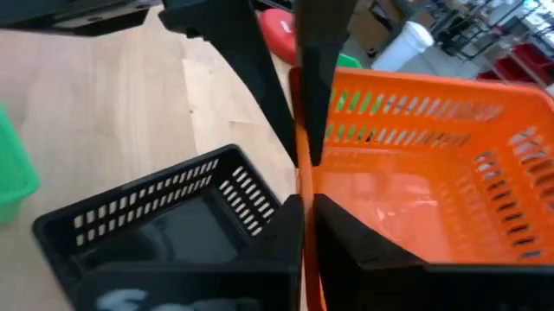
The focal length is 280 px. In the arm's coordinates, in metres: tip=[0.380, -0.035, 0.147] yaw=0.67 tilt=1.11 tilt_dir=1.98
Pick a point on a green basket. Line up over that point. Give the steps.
Green basket: pixel (18, 175)
Going straight down, the gripper lands at: (197, 293)
Error right in the image: about -0.122 m
Error up in the image: about 0.033 m
Image right, in the arm's axes = (cos(yaw), sin(yaw)) = (cos(0.67), sin(0.67)) = (0.784, 0.621)
Image up, in the arm's axes = (-sin(yaw), cos(yaw)) = (-0.621, 0.784)
Move = error right * image right + error up * image up = -0.122 * (0.784, 0.621) + 0.033 * (-0.621, 0.784) = (-0.116, -0.050) m
Goal = tip + move = (0.380, -0.035) + (-0.116, -0.050) = (0.264, -0.085) m
Distance to move = sqrt((-0.116)^2 + (-0.050)^2) = 0.126 m
Lined up already (within 0.02 m)? 0.126 >= 0.02, so no
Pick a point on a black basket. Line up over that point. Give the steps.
Black basket: pixel (171, 237)
Going straight down, the gripper lands at: (197, 293)
Error right in the image: about -0.029 m
Error up in the image: about 0.039 m
Image right, in the arm's axes = (cos(yaw), sin(yaw)) = (cos(0.67), sin(0.67)) = (0.784, 0.621)
Image up, in the arm's axes = (-sin(yaw), cos(yaw)) = (-0.621, 0.784)
Move = error right * image right + error up * image up = -0.029 * (0.784, 0.621) + 0.039 * (-0.621, 0.784) = (-0.047, 0.013) m
Goal = tip + move = (0.380, -0.035) + (-0.047, 0.013) = (0.333, -0.022) m
Distance to move = sqrt((-0.047)^2 + 0.013^2) = 0.049 m
Lined up already (within 0.02 m)? 0.049 >= 0.02, so no
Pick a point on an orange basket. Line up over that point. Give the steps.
Orange basket: pixel (435, 168)
Going straight down, the gripper lands at: (197, 293)
Error right in the image: about 0.109 m
Error up in the image: about 0.059 m
Image right, in the arm's axes = (cos(yaw), sin(yaw)) = (cos(0.67), sin(0.67)) = (0.784, 0.621)
Image up, in the arm's axes = (-sin(yaw), cos(yaw)) = (-0.621, 0.784)
Move = error right * image right + error up * image up = 0.109 * (0.784, 0.621) + 0.059 * (-0.621, 0.784) = (0.049, 0.114) m
Goal = tip + move = (0.380, -0.035) + (0.049, 0.114) = (0.429, 0.079) m
Distance to move = sqrt(0.049^2 + 0.114^2) = 0.124 m
Lined up already (within 0.02 m)? 0.124 >= 0.02, so no
